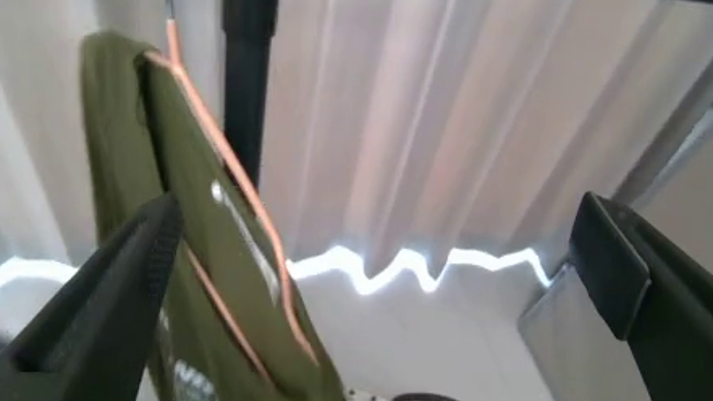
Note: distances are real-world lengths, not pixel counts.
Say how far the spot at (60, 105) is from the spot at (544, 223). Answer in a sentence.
Measured in 3D, the distance from the spot at (60, 105) to the spot at (544, 223) is 1340 mm.
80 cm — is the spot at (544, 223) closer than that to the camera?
nope
